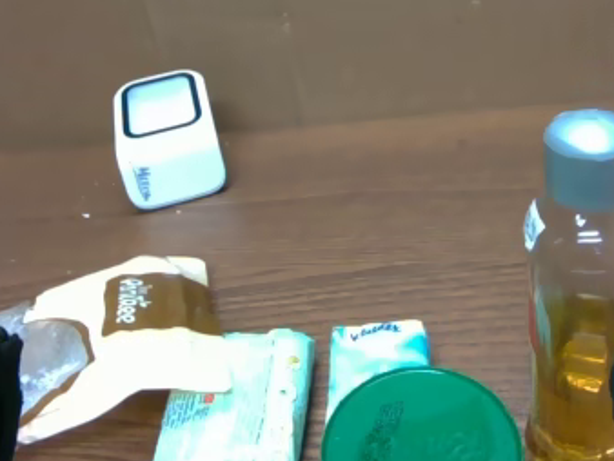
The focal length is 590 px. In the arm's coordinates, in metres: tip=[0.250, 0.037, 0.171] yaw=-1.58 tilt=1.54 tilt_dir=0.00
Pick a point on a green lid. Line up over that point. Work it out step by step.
Green lid: pixel (418, 421)
Spot straight below the gripper: below the image
Offset right in the image ≈ 0.013 m
Offset up in the image ≈ 0.065 m
Image right, in the arm's axes = (cos(yaw), sin(yaw)) = (cos(-1.58), sin(-1.58)) = (-0.009, -1.000)
Image up, in the arm's axes = (-sin(yaw), cos(yaw)) = (1.000, -0.009)
Move = offset right * image right + offset up * image up = 0.013 * (-0.009, -1.000) + 0.065 * (1.000, -0.009) = (0.065, -0.014) m
New position = tip + move = (0.250, 0.037) + (0.065, -0.014) = (0.315, 0.023) m
Distance to move = sqrt(0.065^2 + (-0.014)^2) = 0.066 m
Lined up already (within 0.02 m)? 0.066 >= 0.02, so no
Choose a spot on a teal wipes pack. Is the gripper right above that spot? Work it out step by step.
Teal wipes pack: pixel (382, 347)
Spot straight below the gripper: below the image
Offset right in the image ≈ 0.001 m
Offset up in the image ≈ 0.155 m
Image right, in the arm's axes = (cos(yaw), sin(yaw)) = (cos(-1.58), sin(-1.58)) = (-0.009, -1.000)
Image up, in the arm's axes = (-sin(yaw), cos(yaw)) = (1.000, -0.009)
Move = offset right * image right + offset up * image up = 0.001 * (-0.009, -1.000) + 0.155 * (1.000, -0.009) = (0.155, -0.002) m
New position = tip + move = (0.250, 0.037) + (0.155, -0.002) = (0.405, 0.035) m
Distance to move = sqrt(0.155^2 + (-0.002)^2) = 0.155 m
Lined up (within 0.02 m)? 0.155 >= 0.02, so no
